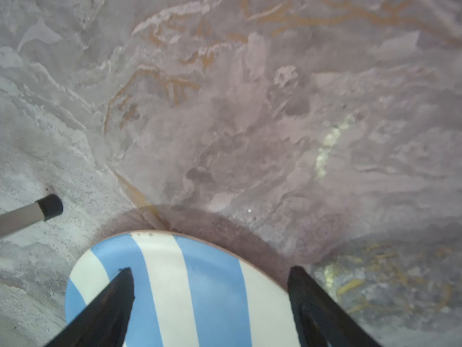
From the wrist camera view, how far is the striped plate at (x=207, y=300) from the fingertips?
~1.5 inches

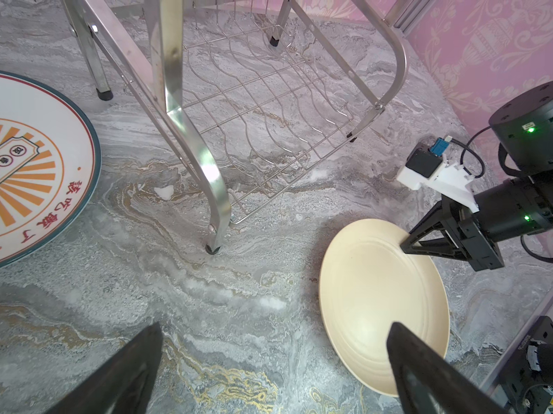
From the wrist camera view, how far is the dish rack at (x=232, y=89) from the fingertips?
~14.3 inches

